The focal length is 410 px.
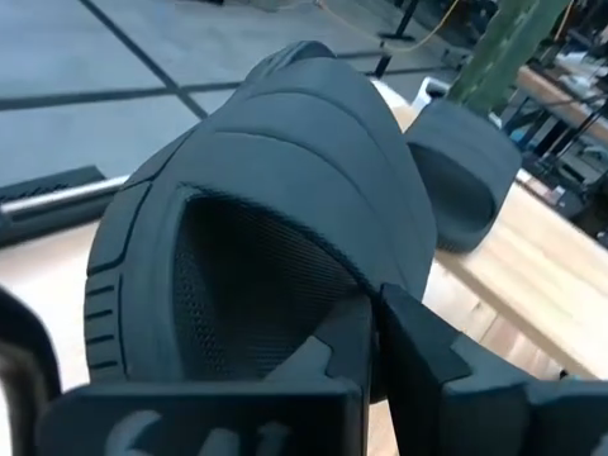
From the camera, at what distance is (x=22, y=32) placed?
7.076 feet

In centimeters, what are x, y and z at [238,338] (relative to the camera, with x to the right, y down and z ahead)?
(-1.8, 3.1, 11.5)

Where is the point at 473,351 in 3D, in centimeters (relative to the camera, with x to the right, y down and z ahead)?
(2.8, 2.0, 6.4)

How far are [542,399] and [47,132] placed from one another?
203.1 cm

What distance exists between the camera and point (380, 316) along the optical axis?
0.289 ft

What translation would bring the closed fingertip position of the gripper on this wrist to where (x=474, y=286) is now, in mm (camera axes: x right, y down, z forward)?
(100, 21, 169)

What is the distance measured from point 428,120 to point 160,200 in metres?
0.251

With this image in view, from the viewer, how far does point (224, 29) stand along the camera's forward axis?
10.303 feet

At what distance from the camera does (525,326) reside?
10.44 inches

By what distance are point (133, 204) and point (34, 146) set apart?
185.8 cm

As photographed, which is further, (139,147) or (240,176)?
(139,147)

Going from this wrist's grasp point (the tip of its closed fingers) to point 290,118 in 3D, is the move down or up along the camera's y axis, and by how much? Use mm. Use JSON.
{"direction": "up", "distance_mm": 49}

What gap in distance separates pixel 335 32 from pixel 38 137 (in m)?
3.175

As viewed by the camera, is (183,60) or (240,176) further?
(183,60)

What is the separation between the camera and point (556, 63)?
2070mm

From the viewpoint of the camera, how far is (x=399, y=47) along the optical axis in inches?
174.53

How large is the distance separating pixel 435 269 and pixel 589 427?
49.8 centimetres

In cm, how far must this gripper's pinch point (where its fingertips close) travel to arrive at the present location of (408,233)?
2.9

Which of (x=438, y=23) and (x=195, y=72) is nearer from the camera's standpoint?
(x=195, y=72)

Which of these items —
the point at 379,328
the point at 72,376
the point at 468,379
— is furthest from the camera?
the point at 72,376

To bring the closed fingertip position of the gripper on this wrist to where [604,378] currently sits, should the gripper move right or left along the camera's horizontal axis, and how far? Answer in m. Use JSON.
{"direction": "right", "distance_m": 0.175}

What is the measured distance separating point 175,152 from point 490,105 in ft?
1.746

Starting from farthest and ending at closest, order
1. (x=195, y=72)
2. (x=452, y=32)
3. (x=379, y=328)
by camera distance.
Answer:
(x=452, y=32) > (x=195, y=72) > (x=379, y=328)

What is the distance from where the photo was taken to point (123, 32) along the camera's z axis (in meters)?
2.533

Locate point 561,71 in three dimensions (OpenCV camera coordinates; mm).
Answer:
(1336, -813, 2009)

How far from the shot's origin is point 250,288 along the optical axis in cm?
12.0

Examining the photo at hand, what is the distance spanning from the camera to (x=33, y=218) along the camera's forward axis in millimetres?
343
